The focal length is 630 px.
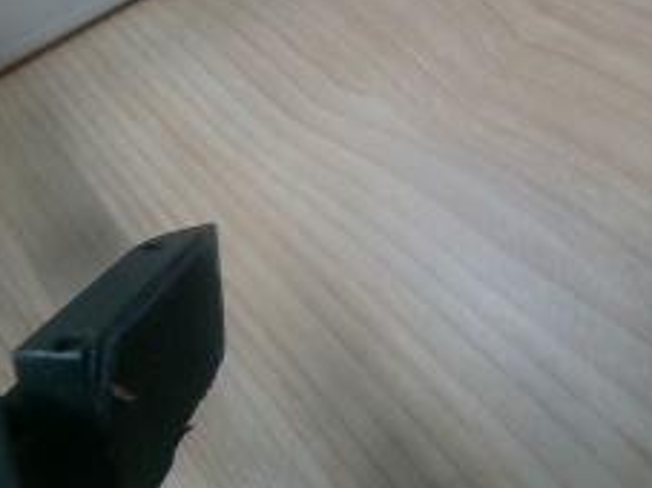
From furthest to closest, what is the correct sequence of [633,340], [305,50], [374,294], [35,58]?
[35,58], [305,50], [374,294], [633,340]

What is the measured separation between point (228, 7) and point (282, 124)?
0.217ft

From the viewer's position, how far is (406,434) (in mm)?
129

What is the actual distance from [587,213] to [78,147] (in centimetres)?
15.1

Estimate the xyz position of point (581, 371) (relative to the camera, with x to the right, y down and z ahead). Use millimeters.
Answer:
(54, 27, 127)

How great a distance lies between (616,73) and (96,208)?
0.506ft

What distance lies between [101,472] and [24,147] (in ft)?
0.55

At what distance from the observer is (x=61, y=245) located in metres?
0.18

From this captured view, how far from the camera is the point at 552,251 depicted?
0.473ft

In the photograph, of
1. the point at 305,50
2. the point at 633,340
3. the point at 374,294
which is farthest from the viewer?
the point at 305,50

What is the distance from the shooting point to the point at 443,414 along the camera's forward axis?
0.13 m

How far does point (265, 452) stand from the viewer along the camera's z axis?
135 mm

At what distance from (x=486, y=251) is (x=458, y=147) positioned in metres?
0.04

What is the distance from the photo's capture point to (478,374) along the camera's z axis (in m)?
0.13

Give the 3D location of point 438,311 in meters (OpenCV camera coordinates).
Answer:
(0.026, 0.016, 0.143)

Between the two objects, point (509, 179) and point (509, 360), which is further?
point (509, 179)

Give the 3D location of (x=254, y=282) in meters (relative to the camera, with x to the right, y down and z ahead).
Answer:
(-0.017, 0.010, 0.160)

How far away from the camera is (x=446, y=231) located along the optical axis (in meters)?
0.15

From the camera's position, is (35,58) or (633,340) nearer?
(633,340)

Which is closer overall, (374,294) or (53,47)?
(374,294)

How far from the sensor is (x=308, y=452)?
0.13 metres

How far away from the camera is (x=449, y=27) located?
197 millimetres

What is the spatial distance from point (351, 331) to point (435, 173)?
5.0 centimetres
